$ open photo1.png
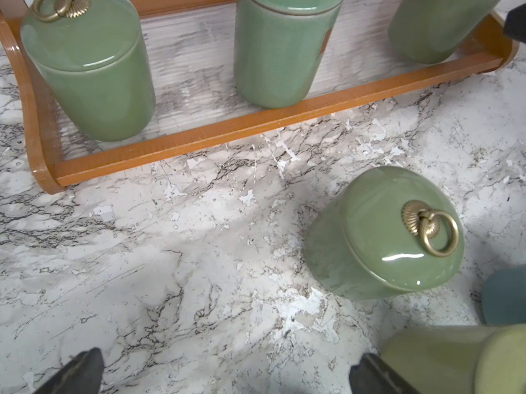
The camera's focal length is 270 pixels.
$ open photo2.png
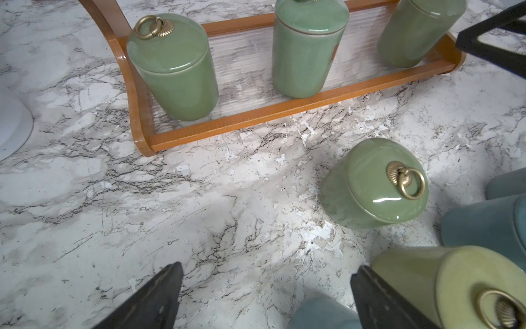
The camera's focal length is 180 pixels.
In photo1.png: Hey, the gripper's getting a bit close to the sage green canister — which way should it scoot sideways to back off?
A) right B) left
B
